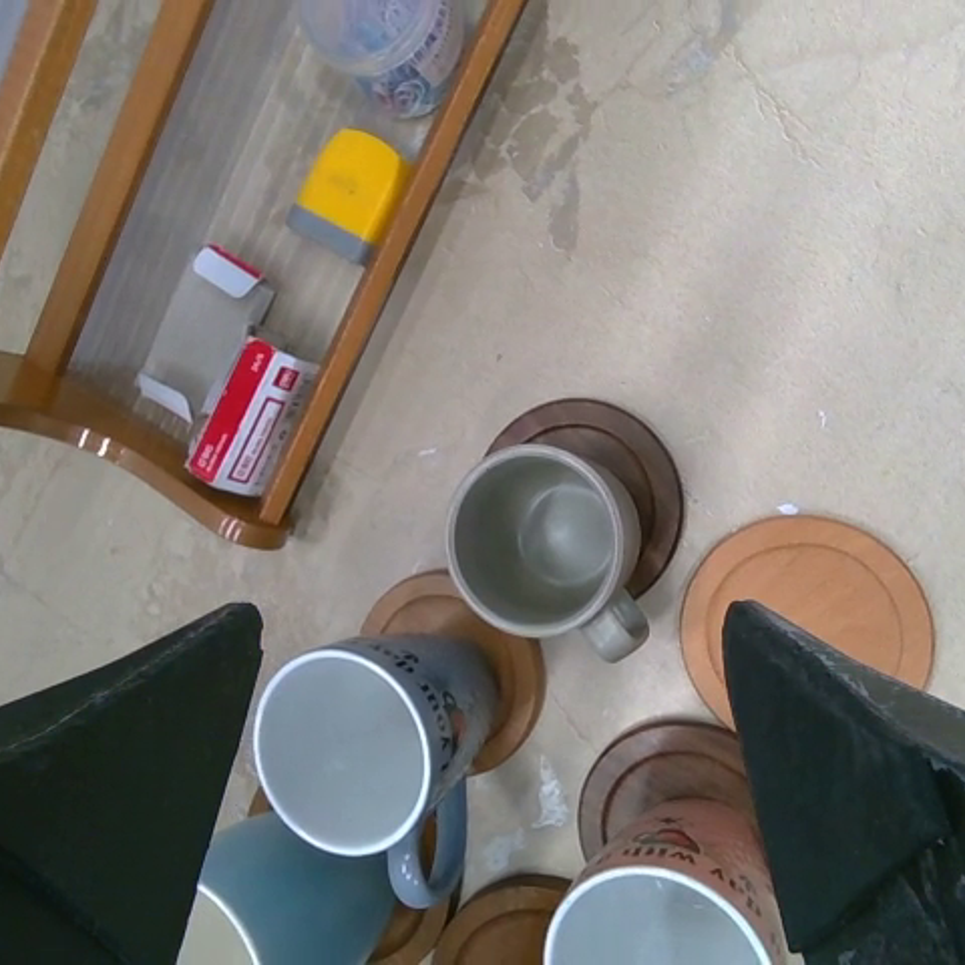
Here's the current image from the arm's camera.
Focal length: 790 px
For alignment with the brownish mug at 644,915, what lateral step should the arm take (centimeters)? Right: 4.2 cm
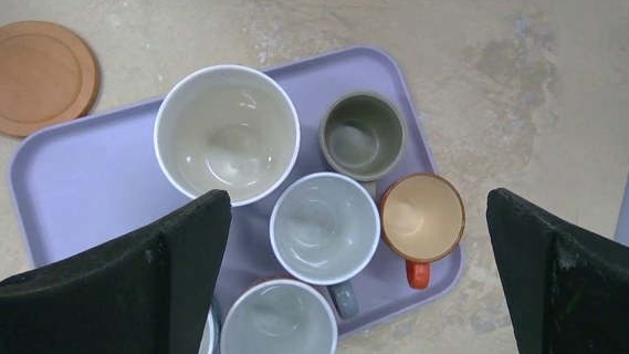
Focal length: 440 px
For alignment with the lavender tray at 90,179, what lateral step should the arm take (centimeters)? Left: 20.3 cm
